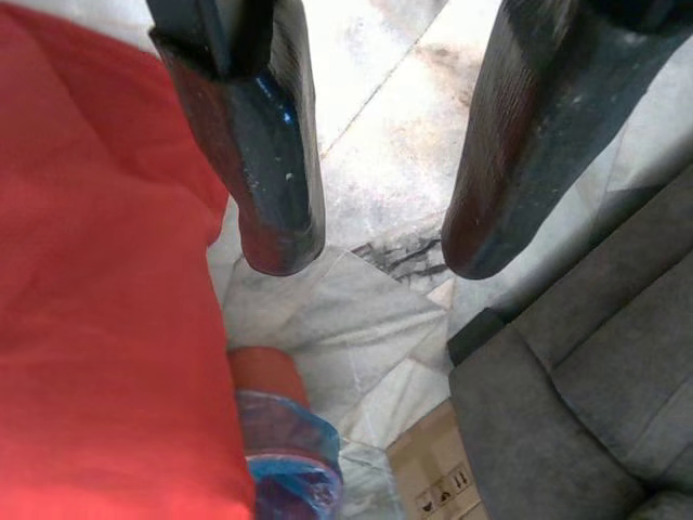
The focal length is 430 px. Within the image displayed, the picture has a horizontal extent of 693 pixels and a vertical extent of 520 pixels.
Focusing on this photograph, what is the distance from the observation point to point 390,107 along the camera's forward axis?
63.5 cm

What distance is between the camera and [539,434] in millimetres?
683

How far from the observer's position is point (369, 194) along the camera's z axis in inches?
27.82

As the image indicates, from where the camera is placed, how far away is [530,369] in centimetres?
74.9

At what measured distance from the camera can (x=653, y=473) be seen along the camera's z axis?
560 mm

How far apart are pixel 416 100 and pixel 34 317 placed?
1.823 ft

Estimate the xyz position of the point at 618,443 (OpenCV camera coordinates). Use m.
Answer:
(0.372, 0.244, 0.586)

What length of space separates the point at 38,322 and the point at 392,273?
2.034 feet

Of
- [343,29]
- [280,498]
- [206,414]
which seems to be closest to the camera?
[206,414]

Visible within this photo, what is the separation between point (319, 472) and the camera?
0.71 meters

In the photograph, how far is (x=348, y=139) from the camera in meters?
0.65

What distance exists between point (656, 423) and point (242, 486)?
54.7 cm

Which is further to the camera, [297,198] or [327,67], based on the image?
[327,67]

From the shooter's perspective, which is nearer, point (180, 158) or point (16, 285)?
point (16, 285)

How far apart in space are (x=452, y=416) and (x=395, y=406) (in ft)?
0.44

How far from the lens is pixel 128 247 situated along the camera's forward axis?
33.0 centimetres

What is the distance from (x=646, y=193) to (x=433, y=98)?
0.51m

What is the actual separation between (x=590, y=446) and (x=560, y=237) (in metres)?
0.40

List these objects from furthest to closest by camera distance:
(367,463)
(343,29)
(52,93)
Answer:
(367,463)
(343,29)
(52,93)

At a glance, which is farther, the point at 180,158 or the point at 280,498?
the point at 280,498

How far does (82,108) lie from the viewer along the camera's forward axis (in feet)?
1.36

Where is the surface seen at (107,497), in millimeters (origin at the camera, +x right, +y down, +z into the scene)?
(-130, 125, 231)

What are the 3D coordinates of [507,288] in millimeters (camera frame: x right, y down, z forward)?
(330, 47, 891)
